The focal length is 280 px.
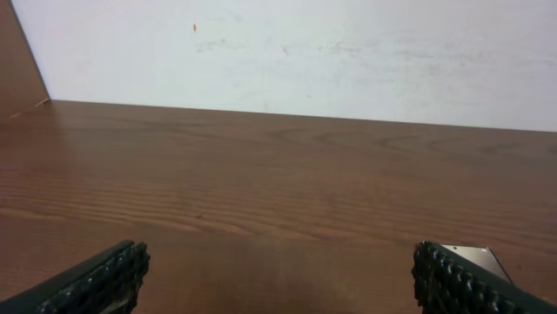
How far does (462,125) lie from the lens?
606 mm

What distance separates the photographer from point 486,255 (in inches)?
11.62

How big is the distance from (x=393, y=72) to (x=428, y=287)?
545mm

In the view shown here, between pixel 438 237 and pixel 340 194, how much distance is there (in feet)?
0.42

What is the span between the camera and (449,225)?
348 mm

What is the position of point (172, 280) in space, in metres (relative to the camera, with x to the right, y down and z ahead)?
(-0.103, 0.117, 0.269)

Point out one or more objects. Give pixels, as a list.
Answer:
- phone (474, 255)

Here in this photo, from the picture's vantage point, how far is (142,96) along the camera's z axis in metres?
0.62

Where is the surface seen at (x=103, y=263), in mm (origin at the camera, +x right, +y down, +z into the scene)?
(-49, 29, 77)

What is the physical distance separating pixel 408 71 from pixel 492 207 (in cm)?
29.7

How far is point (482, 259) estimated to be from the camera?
0.953ft

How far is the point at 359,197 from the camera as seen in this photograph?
1.271 ft

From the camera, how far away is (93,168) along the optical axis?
0.42 metres

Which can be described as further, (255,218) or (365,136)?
(365,136)

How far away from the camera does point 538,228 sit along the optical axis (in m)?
0.35

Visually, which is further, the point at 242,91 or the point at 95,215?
the point at 242,91

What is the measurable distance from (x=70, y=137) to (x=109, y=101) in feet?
0.53

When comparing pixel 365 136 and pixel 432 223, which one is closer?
pixel 432 223
